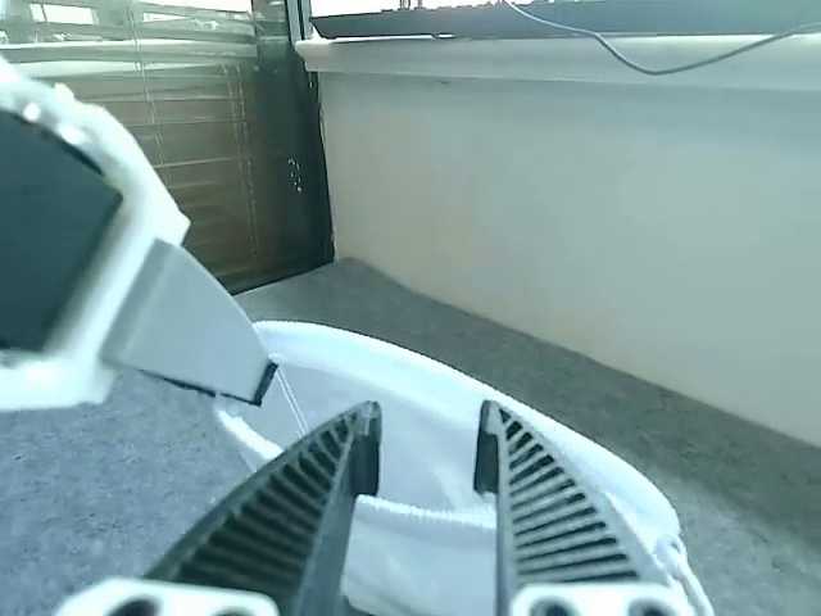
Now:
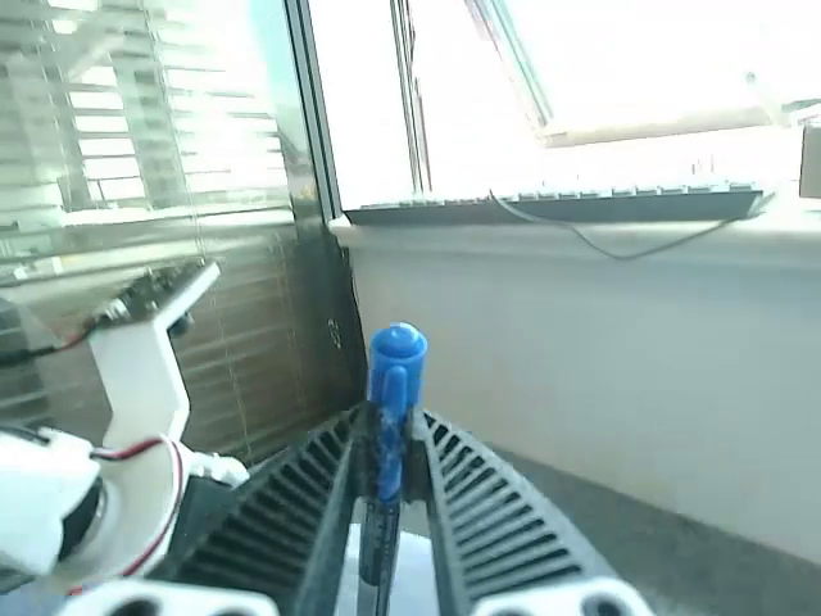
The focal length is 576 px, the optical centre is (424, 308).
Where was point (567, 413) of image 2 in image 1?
[550, 274]
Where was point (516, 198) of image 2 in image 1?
[527, 3]
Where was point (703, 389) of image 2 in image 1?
[710, 246]
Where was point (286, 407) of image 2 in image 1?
[238, 254]
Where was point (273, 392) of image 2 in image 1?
[224, 235]
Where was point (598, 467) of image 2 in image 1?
[575, 334]
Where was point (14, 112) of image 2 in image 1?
out of view
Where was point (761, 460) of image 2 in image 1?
[761, 327]
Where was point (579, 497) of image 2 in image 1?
[551, 362]
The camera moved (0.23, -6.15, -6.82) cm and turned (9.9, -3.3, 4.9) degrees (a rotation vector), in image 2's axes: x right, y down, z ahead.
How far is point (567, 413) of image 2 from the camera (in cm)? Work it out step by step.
Match in image 1: (550, 274)
Lens distortion: small
Corrected for the turn = (550, 274) rotated by (-9.9, 3.3, -4.9) degrees = (587, 362)
Shift in y = 362 − 413 = -51 px
Pixels from centre = 362 − 308 = 54 px
Depth = (focal length × move down − pixels from centre × move ahead) ÷ shift = (576 × (-6.15) − 54 × (-6.82)) ÷ (-51) = (-3542.4 − (-368.28)) ÷ (-51) = -3174.12 ÷ (-51) = 62.2 cm
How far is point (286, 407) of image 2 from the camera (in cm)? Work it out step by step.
Match in image 1: (238, 254)
Lens distortion: small
Corrected for the turn = (238, 254) rotated by (-9.9, 3.3, -4.9) degrees = (274, 368)
Shift in y = 368 − 407 = -39 px
Pixels from centre = 368 − 308 = 60 px
Depth = (focal length × move down − pixels from centre × move ahead) ÷ shift = (576 × (-6.15) − 60 × (-6.82)) ÷ (-39) = (-3542.4 − (-409.2)) ÷ (-39) = -3133.2 ÷ (-39) = 80.3 cm
